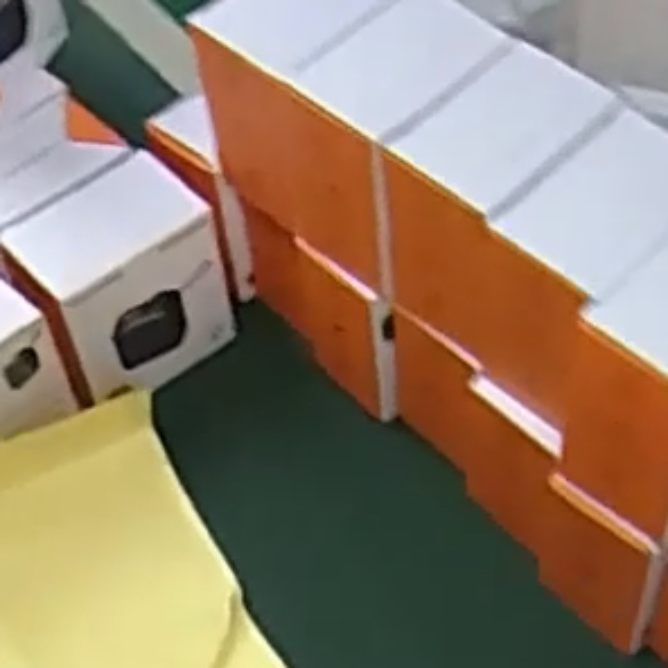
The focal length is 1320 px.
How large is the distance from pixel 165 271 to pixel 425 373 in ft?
0.511

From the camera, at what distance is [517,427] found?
2.156ft

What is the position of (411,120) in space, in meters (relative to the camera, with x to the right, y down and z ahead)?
(0.036, -0.099, 0.617)

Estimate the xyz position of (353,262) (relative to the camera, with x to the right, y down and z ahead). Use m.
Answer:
(0.010, -0.037, 0.688)

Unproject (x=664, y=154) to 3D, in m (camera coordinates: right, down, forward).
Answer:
(0.147, -0.080, 0.582)

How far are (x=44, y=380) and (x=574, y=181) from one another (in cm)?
31.8

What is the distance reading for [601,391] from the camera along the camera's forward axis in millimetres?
561

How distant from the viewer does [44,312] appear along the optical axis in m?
0.717

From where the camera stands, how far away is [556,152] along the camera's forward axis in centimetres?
59.4

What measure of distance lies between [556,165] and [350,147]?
0.317 ft

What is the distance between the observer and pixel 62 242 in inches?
28.59

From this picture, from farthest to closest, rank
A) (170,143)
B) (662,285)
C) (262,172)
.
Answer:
(170,143)
(262,172)
(662,285)

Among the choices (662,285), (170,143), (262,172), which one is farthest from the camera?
(170,143)

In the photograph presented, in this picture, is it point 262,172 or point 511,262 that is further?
point 262,172

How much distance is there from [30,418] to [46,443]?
17 millimetres

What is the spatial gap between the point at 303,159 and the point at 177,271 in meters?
0.142

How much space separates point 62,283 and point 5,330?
0.039 meters

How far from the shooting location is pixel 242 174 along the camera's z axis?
703 mm

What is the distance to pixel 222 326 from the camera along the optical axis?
82.3cm

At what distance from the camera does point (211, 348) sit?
829mm

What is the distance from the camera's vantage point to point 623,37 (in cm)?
78.6

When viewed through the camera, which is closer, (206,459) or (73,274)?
(73,274)

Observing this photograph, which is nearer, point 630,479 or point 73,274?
point 630,479
